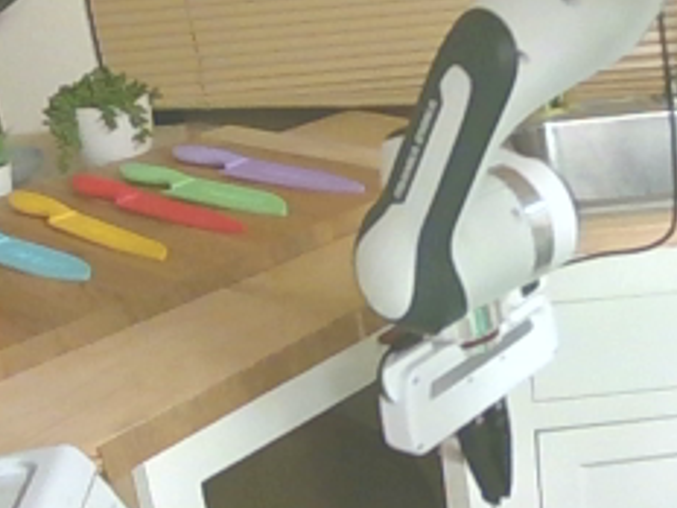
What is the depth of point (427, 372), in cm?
94.1
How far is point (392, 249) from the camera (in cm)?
80.1
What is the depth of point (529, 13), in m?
0.70
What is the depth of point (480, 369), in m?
0.99
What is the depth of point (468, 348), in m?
0.97
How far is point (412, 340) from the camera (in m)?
0.94
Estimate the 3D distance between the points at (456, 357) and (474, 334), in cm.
3.0
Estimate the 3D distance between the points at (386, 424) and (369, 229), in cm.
19.8
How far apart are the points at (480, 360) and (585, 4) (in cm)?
38.8
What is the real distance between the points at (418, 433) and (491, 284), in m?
0.17
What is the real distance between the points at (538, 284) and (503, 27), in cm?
35.5
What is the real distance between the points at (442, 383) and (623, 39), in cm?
35.8
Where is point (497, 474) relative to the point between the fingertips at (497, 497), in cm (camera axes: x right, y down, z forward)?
0.0, -2.5, -2.0
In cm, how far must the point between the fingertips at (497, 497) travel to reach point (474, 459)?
5.1
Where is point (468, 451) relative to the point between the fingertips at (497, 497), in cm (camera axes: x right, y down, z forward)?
-2.6, -4.7, -2.8
